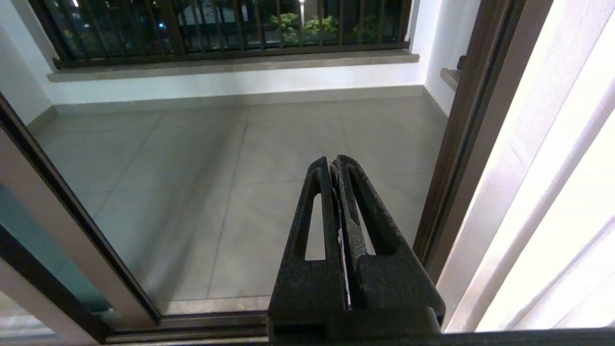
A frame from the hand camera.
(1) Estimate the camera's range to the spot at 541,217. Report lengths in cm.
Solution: 36.5
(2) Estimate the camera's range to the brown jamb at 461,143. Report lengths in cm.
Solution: 45.3
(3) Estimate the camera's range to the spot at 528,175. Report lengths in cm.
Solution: 35.3
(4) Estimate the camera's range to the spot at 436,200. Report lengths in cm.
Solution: 54.7
